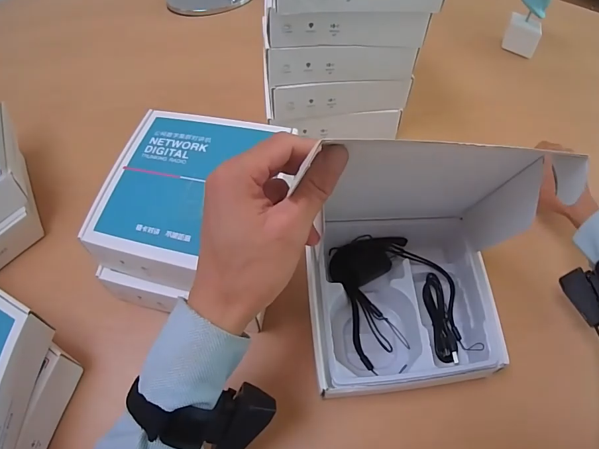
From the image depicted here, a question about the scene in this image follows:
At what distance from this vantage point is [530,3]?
60.5cm

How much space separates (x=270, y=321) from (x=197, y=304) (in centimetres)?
17.8

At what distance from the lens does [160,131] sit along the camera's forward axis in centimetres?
41.3

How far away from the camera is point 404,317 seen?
0.393m

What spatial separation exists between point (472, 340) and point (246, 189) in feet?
0.922

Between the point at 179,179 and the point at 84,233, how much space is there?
10.6 centimetres

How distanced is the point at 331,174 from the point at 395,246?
0.212m

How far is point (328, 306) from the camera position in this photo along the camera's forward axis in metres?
0.373

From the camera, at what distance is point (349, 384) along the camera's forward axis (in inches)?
13.09

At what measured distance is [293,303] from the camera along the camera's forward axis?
1.335 ft

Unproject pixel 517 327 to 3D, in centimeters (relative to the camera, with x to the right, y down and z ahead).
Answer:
(23.0, 11.3, 38.3)

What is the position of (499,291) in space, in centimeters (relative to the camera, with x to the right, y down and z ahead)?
(22.1, 7.6, 41.2)

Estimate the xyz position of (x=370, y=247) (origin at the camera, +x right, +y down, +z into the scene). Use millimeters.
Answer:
(76, 25, 437)

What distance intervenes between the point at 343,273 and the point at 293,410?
15.5 cm

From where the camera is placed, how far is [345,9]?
36.8 centimetres

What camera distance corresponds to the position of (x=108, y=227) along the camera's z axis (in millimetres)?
350

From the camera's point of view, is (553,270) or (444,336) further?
(553,270)

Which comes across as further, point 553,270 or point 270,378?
point 553,270

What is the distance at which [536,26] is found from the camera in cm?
64.1

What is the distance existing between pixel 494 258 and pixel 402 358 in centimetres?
16.4
